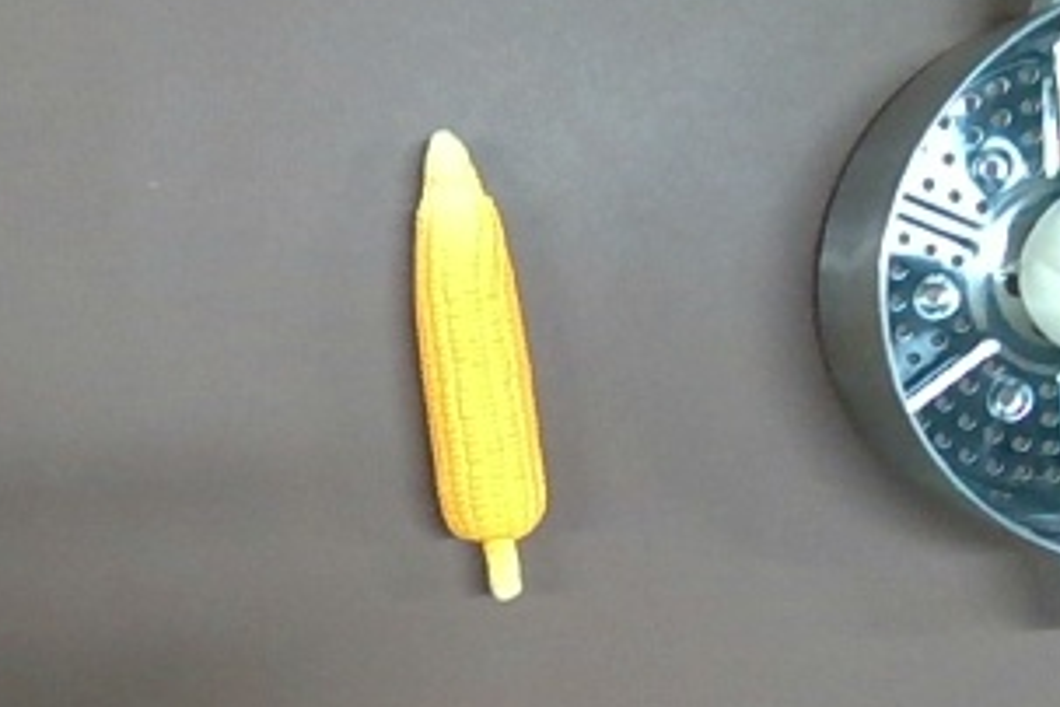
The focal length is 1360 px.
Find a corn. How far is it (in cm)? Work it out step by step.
Position in the image: (481, 397)
Edge pixels: (446, 134), (504, 599)
Span in pixels = √((504 − 446)² + (599 − 134)²) = 469 px
Real span ≈ 21.1 cm
Depth = focal length × real span / span in pixels = 1360 × 21.1 / 469 = 61.2 cm
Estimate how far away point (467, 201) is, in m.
0.59
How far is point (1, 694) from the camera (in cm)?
65.9
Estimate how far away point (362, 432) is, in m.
0.63
